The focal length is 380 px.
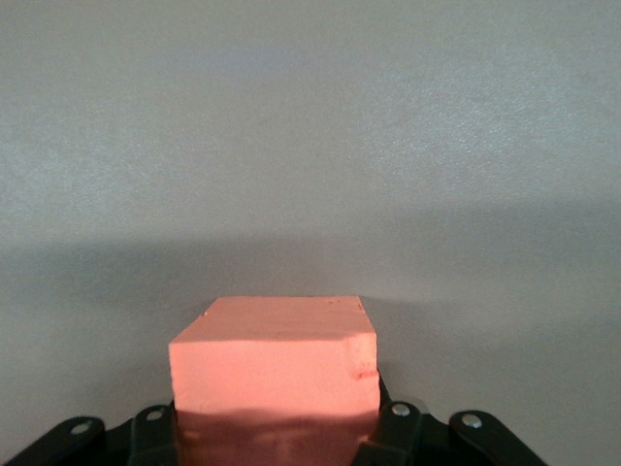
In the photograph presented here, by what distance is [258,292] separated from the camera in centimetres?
16.7

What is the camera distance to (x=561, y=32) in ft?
0.51

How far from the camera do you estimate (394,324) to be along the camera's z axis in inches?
6.61

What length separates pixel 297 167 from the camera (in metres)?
0.16

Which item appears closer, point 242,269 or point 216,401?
point 216,401

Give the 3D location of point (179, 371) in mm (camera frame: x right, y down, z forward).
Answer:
(-39, 40, 110)

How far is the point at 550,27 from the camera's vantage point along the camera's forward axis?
0.512 feet

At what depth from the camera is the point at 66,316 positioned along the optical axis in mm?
169

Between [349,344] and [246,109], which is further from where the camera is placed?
[246,109]

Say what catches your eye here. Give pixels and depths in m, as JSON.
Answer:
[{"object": "orange block", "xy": [274, 362], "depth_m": 0.108}]

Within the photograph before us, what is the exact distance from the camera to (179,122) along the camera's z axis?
161 mm

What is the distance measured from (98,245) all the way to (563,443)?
23.0 cm

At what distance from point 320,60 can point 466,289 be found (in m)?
0.12

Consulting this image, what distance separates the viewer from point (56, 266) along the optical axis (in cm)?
16.6

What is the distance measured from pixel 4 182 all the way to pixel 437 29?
198mm

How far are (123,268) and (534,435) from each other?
0.665 feet

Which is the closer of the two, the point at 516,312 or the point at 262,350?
the point at 262,350

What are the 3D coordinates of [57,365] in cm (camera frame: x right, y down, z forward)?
(-11.7, 6.0, 17.1)
